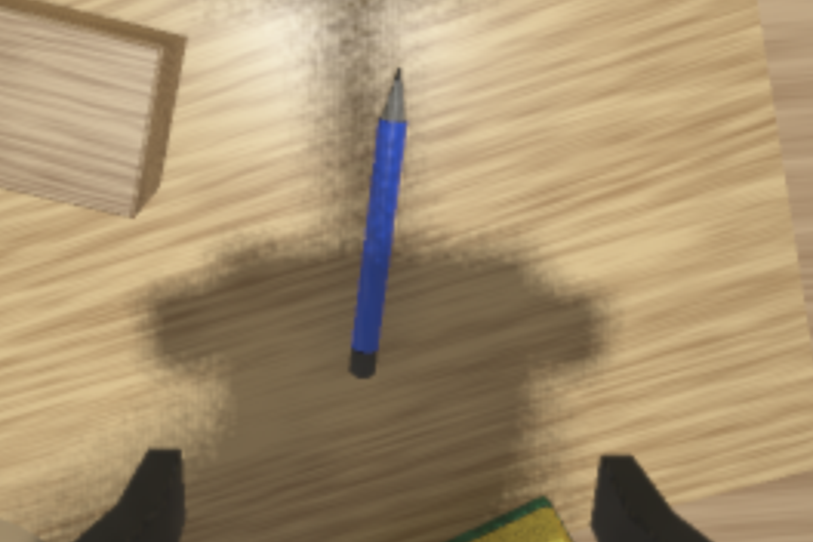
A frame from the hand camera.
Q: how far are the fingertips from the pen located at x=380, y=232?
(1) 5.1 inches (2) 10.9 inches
(1) 5.1 inches

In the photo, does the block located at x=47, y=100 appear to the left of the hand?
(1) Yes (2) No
(1) Yes

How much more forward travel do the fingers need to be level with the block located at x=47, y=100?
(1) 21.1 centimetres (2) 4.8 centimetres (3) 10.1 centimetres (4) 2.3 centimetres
(3) 10.1 centimetres

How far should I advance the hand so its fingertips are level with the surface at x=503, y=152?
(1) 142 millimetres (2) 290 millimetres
(1) 142 millimetres

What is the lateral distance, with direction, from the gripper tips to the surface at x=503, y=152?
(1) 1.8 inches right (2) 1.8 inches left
(1) 1.8 inches right

